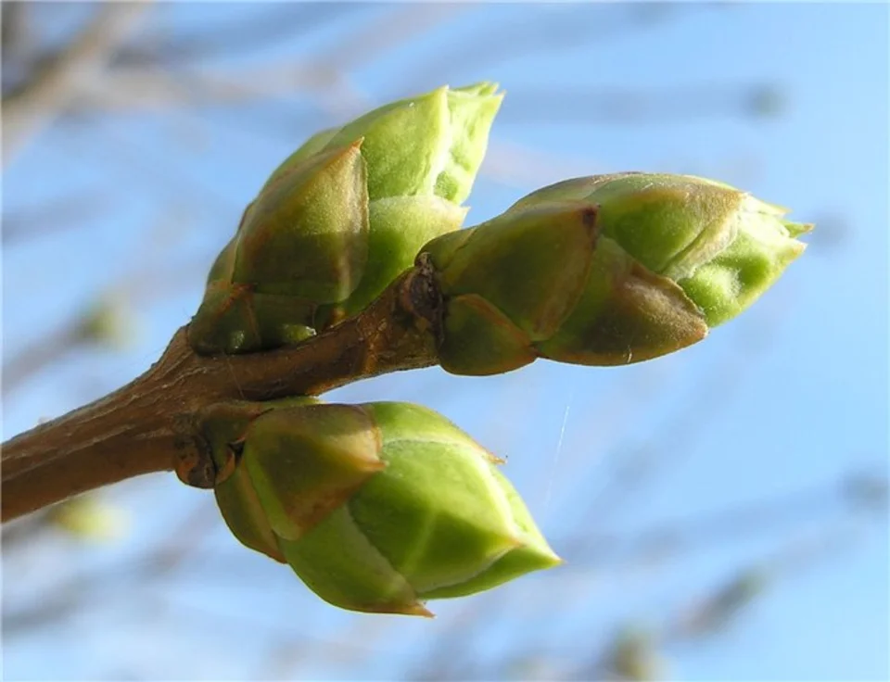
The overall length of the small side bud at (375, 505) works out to 13 mm.
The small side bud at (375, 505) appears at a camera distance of 48 mm.
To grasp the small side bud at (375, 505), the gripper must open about 7 mm.
